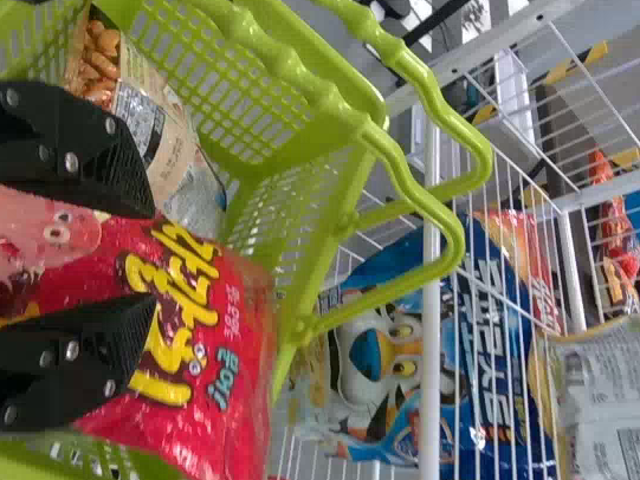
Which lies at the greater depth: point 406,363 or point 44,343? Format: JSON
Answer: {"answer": "point 406,363"}
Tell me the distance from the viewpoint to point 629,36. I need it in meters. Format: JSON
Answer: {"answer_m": 1.996}
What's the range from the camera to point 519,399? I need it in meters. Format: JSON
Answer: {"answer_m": 0.431}
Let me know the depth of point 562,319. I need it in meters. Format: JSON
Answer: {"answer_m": 0.483}
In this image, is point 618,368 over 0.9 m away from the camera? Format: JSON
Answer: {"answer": false}
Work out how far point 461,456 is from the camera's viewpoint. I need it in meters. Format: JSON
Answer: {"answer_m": 0.416}
